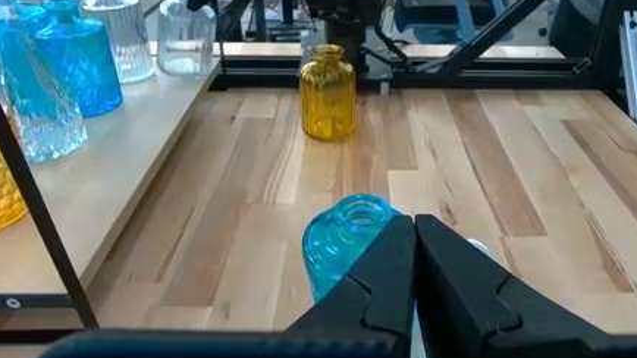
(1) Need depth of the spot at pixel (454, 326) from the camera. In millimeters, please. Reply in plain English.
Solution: The spot at pixel (454, 326) lies at roughly 71 millimeters from the camera.
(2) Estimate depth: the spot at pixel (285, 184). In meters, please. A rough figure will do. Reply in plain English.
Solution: The spot at pixel (285, 184) sits 0.47 meters from the camera.
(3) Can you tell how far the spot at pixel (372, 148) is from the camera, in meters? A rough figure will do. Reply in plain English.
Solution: Relative to the camera, the spot at pixel (372, 148) sits at a depth of 0.52 meters.
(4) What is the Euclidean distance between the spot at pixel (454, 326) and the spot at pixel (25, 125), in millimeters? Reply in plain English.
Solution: The direct distance between the spot at pixel (454, 326) and the spot at pixel (25, 125) works out to 448 millimeters.
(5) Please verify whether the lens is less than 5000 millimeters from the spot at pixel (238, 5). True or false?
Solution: True.
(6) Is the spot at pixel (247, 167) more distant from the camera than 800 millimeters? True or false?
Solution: False.
